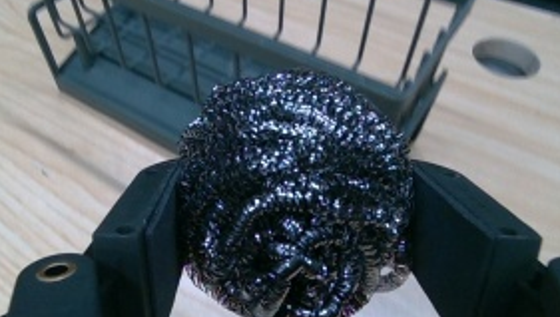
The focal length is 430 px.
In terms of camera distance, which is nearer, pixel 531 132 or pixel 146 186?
pixel 146 186

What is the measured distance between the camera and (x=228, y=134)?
8.3cm

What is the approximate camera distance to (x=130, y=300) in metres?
0.069

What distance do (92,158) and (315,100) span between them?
216 millimetres

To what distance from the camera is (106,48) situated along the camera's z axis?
0.961 ft

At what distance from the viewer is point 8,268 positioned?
0.213 meters

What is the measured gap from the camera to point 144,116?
10.50 inches

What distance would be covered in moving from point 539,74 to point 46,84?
36.1 cm

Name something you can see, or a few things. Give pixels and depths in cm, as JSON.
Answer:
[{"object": "basket", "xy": [238, 28], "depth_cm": 17.7}]

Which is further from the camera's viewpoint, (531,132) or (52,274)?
(531,132)

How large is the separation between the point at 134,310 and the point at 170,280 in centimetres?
1.2

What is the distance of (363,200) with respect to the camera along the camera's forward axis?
0.077 metres

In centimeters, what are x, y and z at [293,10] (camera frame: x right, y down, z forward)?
(1.2, -12.7, 37.9)

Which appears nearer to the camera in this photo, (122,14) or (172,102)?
(172,102)

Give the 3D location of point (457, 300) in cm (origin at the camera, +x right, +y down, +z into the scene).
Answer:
(3.2, 2.6, 7.8)

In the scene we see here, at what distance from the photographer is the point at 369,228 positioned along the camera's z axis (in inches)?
3.01

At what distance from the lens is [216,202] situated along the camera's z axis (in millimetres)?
78
